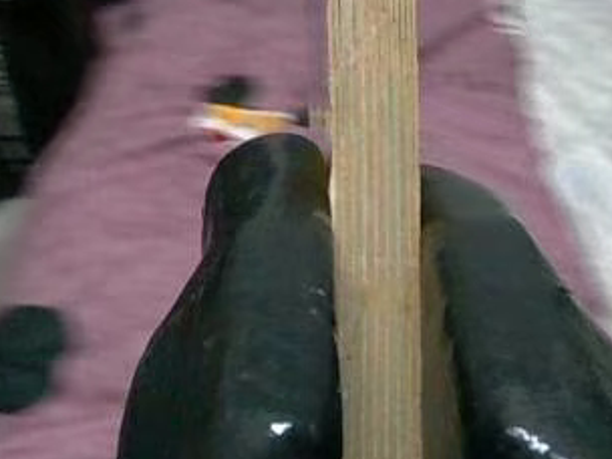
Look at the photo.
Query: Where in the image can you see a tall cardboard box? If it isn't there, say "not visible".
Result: not visible
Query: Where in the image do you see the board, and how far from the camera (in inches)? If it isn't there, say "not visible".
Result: 367,53, 3.0 in
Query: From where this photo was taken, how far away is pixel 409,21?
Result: 3.0 in.
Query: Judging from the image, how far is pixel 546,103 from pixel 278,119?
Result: 9.9 in.
